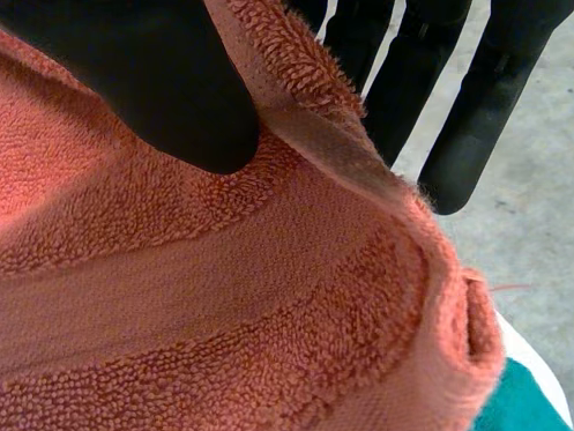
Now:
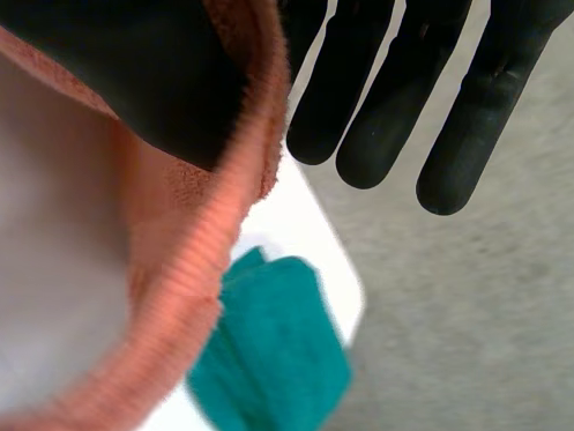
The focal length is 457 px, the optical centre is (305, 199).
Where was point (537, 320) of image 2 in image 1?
out of view
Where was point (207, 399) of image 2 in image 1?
out of view
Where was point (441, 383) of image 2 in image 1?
out of view
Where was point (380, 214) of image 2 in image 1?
[548, 274]
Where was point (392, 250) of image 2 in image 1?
out of view
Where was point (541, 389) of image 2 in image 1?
out of view
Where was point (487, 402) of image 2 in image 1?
out of view
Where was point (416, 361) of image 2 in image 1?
out of view
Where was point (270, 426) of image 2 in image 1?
out of view
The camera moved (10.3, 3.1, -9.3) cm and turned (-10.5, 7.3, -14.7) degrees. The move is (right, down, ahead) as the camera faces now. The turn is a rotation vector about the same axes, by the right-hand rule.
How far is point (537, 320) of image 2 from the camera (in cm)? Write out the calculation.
In image 1: out of view, so can't triangulate
Estimated depth ~ 72.4 cm
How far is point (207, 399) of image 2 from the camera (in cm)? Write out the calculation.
In image 1: out of view, so can't triangulate
Estimated depth ~ 37.4 cm
